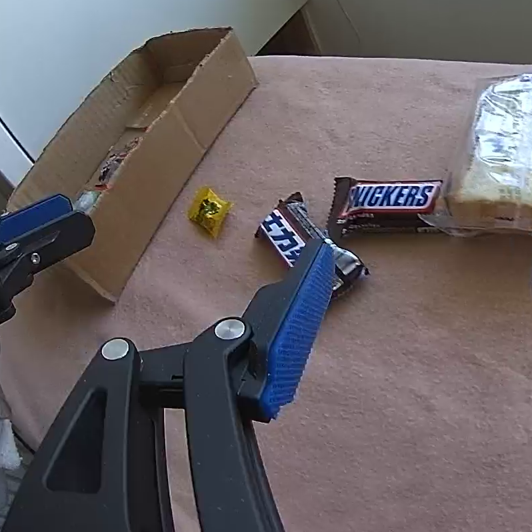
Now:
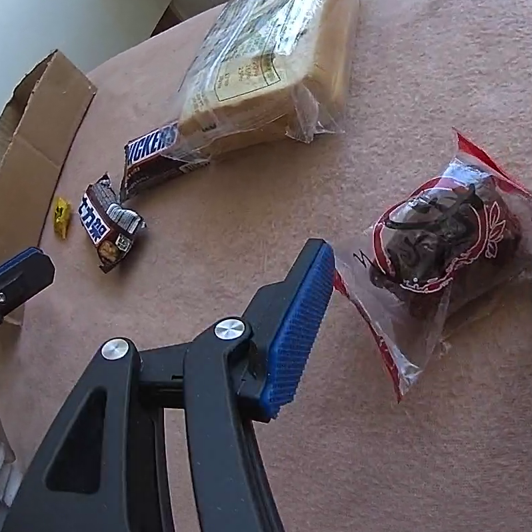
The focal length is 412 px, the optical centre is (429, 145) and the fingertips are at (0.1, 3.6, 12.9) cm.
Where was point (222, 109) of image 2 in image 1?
[531, 209]
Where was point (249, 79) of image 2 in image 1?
out of view
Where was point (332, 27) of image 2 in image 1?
out of view
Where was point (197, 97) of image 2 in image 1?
[506, 187]
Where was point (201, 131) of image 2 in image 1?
[490, 216]
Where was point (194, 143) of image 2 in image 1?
[466, 220]
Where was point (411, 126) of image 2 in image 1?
out of view
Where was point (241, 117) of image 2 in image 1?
out of view
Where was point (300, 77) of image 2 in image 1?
out of view
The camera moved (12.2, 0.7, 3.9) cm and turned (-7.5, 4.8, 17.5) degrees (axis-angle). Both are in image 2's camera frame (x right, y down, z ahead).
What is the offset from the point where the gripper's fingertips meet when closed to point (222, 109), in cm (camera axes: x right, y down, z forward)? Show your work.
In image 1: (531, 209)
Lens distortion: too large to triangulate
Depth by eye ≈ 15.6 cm
Right of the camera ≈ -8.6 cm
Down from the camera ≈ -1.5 cm
Offset = (right, down, depth) - fingertips = (-8.6, -1.5, 15.6) - (0.1, 3.6, 12.9) = (-8.7, -5.1, 2.7) cm
Between the fingers? no
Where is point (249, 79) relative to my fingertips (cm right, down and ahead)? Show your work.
In image 1: out of view, so can't triangulate
Depth by eye ≈ 15.2 cm
Right of the camera ≈ -7.2 cm
Down from the camera ≈ -2.6 cm
Offset = (right, down, depth) - fingertips = (-7.2, -2.6, 15.2) - (0.1, 3.6, 12.9) = (-7.3, -6.2, 2.3) cm
Between the fingers? no
